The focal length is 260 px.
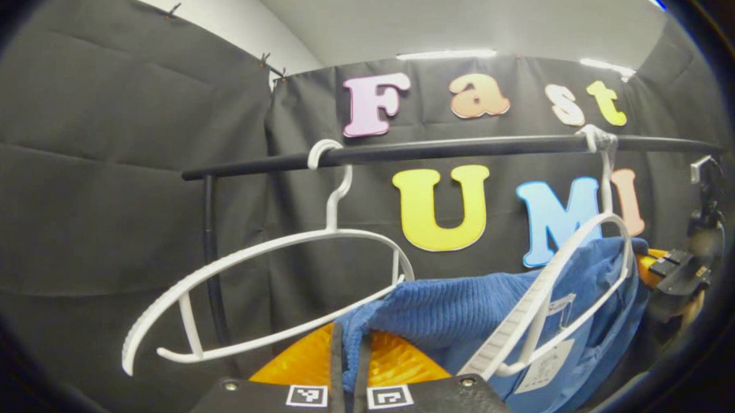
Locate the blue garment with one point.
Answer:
(472, 307)

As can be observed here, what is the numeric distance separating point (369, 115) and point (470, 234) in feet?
1.96

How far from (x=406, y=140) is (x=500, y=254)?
54.5cm

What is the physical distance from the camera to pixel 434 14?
1.57m

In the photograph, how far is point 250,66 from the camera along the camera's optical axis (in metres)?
0.90

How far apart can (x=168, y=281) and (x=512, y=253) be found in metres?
1.03

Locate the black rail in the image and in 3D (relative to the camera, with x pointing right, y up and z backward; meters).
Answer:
[456,150], at (0.072, 0.050, -0.196)

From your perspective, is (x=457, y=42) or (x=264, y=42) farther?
(x=457, y=42)

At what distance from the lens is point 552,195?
70.1cm

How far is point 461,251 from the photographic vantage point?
0.77 metres

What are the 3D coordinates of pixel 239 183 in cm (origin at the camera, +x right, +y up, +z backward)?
(-44.0, 8.4, -81.5)

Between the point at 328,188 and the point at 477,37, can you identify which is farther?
the point at 477,37

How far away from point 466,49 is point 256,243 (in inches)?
107.88

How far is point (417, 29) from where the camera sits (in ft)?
5.95

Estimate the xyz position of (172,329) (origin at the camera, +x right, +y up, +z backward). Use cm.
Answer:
(-55.5, -43.2, -52.2)

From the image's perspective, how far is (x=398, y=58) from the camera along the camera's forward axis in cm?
94.9

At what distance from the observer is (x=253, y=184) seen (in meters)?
0.85

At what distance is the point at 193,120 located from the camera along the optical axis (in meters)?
0.66

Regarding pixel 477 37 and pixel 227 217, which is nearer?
pixel 227 217
